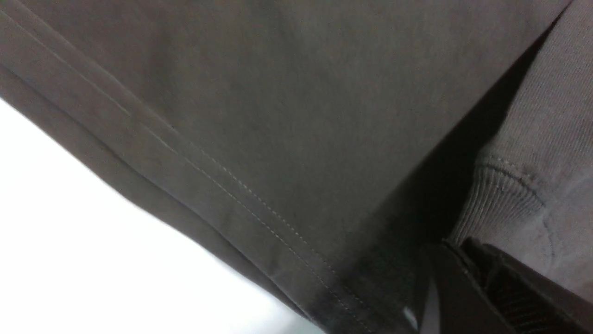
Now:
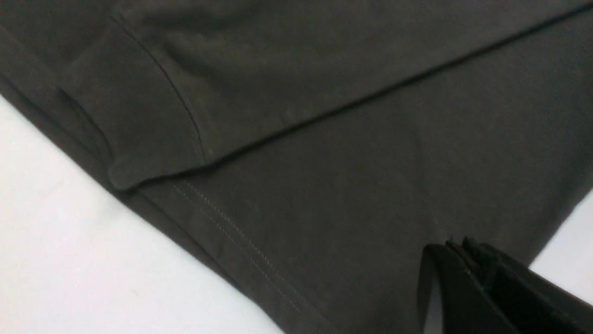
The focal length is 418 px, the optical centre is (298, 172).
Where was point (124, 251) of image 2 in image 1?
[134, 264]
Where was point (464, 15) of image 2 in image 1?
out of view
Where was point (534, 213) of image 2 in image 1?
out of view
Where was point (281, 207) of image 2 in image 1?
[354, 202]
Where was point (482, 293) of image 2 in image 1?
on the gripper
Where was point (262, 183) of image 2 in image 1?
[330, 170]
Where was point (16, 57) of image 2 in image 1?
out of view
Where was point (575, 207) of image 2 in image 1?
out of view
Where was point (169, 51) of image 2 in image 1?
out of view
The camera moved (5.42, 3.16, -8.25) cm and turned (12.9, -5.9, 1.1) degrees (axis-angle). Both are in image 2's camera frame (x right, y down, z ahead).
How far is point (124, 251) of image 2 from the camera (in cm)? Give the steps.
Same point in image 1: (134, 264)
Lens distortion: small
With the camera's turn undone = (134, 264) rotated by (-12.9, 5.9, -1.1) degrees = (174, 367)
Disparity in y = 367 − 251 = 116 px
Pixels from centre = 367 − 172 = 195 px
Depth = (focal length × move down − pixels from centre × move ahead) ÷ disparity = (418 × 3.16 − 195 × (-8.25)) ÷ 116 = (1320.88 − (-1608.75)) ÷ 116 = 2929.63 ÷ 116 = 25.3 cm
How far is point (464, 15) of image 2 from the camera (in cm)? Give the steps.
Same point in image 1: out of view, so can't triangulate
Depth ≈ 25.2 cm
